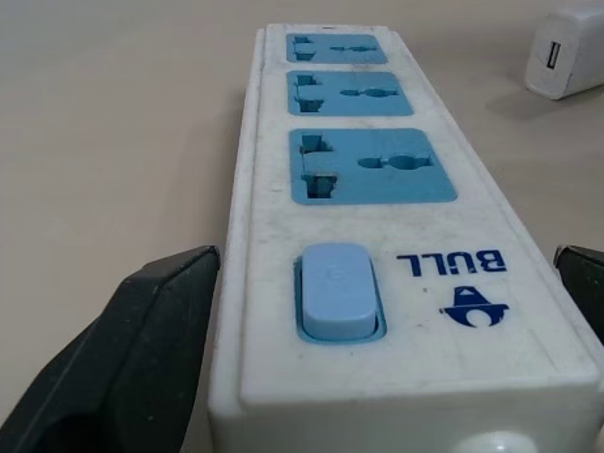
Input: I'm about to grab the switch at (336, 269). How wide is it?
Output: about 1.1 centimetres
Input: Need the farther of the white charger at (581, 42) and the long white plastic power strip at (483, 374) from the camera.
Output: the white charger
Input: Estimate, in the real 3D scene, the distance from the white charger at (581, 42) to the switch at (336, 269).
Output: about 19.1 centimetres
Input: Tell me the distance between the camera and the switch at (336, 269).
Output: about 8.1 centimetres
